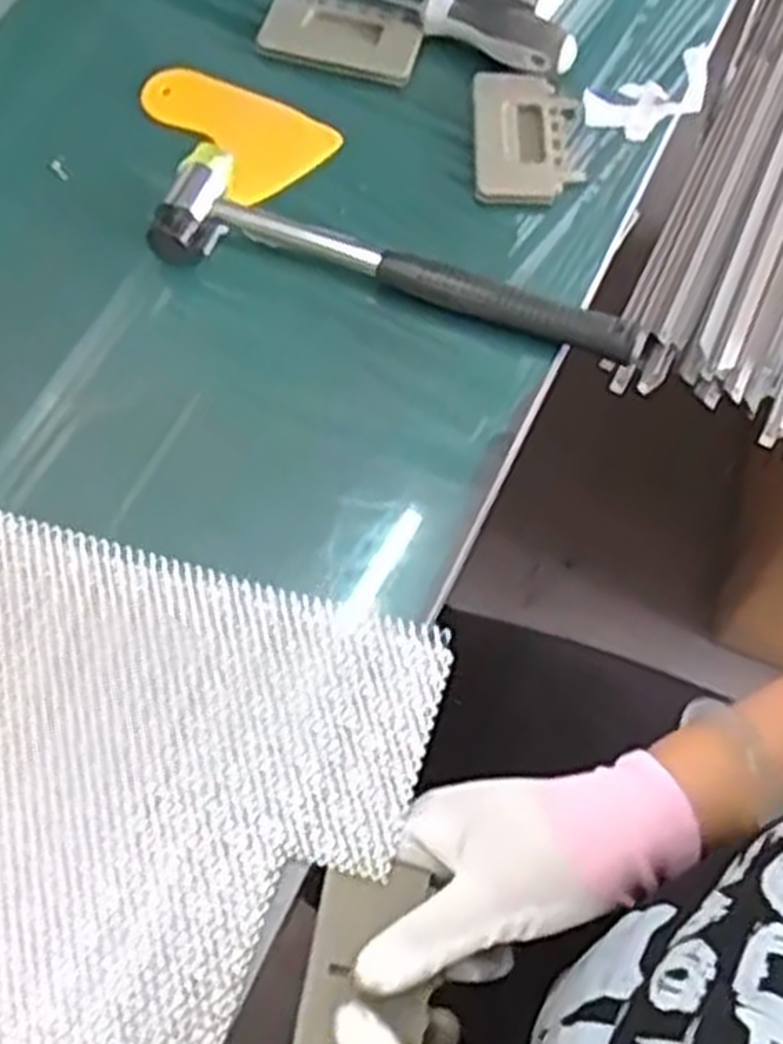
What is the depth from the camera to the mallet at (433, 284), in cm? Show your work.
Opposite edges: (176, 170), (629, 363)
Actual size parallel to the image plane ≈ 24.1 cm
Size in pixels = √((629 − 176)² + (363 − 170)²) = 492 px
Focal length ≈ 1090 px
Depth = focal length × actual size ÷ size in pixels = 1090 × 24.1 ÷ 492 = 53.4 cm
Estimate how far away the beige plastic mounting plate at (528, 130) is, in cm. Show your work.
Opposite edges: (528, 74), (528, 205)
Actual size parallel to the image plane ≈ 7.0 cm
Size in pixels = 205 − 74 = 131 px
Depth = focal length × actual size ÷ size in pixels = 1090 × 7.0 ÷ 131 = 58.2 cm
